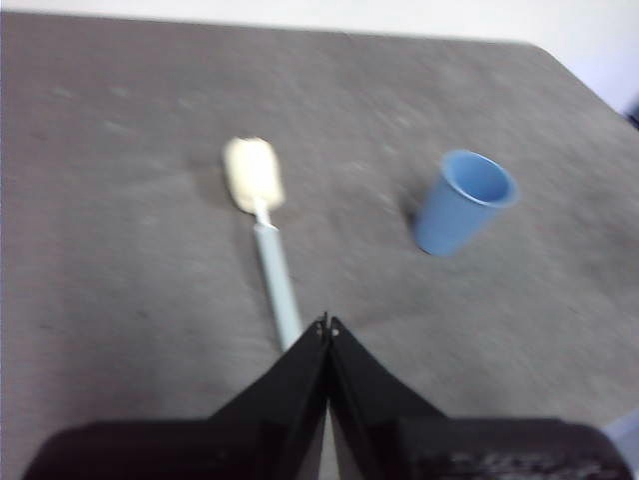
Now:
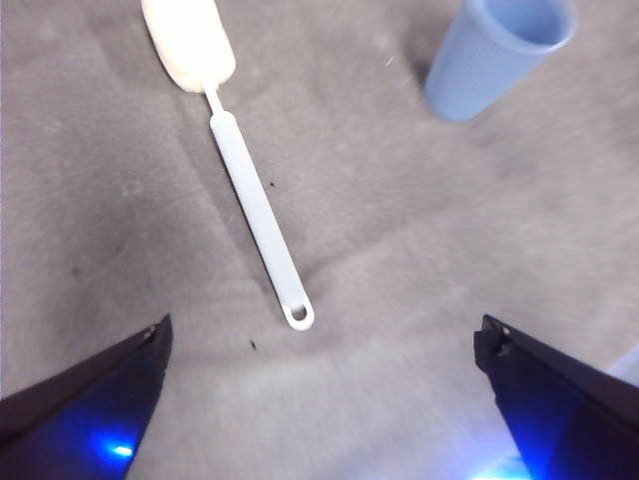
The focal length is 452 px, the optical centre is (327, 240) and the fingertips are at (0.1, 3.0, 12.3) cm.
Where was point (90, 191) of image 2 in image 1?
[165, 265]
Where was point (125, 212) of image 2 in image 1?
[185, 281]
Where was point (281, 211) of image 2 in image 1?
[298, 297]
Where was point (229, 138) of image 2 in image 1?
[270, 241]
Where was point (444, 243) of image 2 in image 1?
[419, 338]
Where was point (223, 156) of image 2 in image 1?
[262, 255]
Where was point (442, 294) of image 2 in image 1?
[413, 374]
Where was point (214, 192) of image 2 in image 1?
[249, 276]
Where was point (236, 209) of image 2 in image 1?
[262, 290]
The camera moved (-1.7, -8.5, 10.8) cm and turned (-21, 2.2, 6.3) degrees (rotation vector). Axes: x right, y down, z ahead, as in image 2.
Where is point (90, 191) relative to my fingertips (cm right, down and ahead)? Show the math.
Same point in image 1: (165, 265)
Lens distortion: small
With the camera's turn undone = (165, 265) rotated by (21, -2.2, -6.3) degrees = (132, 114)
Disparity in y = 114 - 191 = -77 px
Pixels from centre = 114 - 240 = -126 px
Depth = (focal length * move down - pixels from centre * move ahead) / disparity = (452 * (-8.5) - (-126) * 10.8) / (-77) = (-3842 - (-1360.8)) / (-77) = -2481.2 / (-77) = 32.2 cm
Right of the camera ≈ -16.7 cm
Down from the camera ≈ -3.5 cm
From the fingertips = (right, down, depth) - fingertips = (-16.7, -3.5, 32.2) - (0.1, 3.0, 12.3) = (-16.8, -6.5, 19.9) cm
If I closed now, would that point be between the fingertips? no
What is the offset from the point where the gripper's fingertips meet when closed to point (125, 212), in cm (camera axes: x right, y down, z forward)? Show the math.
Same point in image 1: (185, 281)
Lens distortion: small
With the camera's turn undone = (185, 281) rotated by (21, -2.2, -6.3) degrees = (157, 129)
Disparity in y = 129 - 212 = -83 px
Pixels from centre = 129 - 240 = -111 px
Depth = (focal length * move down - pixels from centre * move ahead) / disparity = (452 * (-8.5) - (-111) * 10.8) / (-83) = (-3842 - (-1198.8)) / (-83) = -2643.2 / (-83) = 31.8 cm
Right of the camera = (x - centre x) * depth / focal length = (125 - 327) * 31.8 / 452 = -14.2 cm
Down from the camera = (y - centre y) * depth / focal length = (212 - 240) * 31.8 / 452 = -2.0 cm
From the fingertips = (right, down, depth) - fingertips = (-14.2, -2.0, 31.8) - (0.1, 3.0, 12.3) = (-14.3, -5.0, 19.5) cm
If I closed now, would that point be between the fingertips? no
